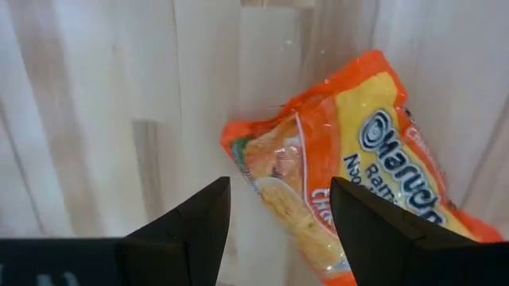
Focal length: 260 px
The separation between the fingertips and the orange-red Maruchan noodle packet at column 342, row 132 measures 5.3 centimetres.
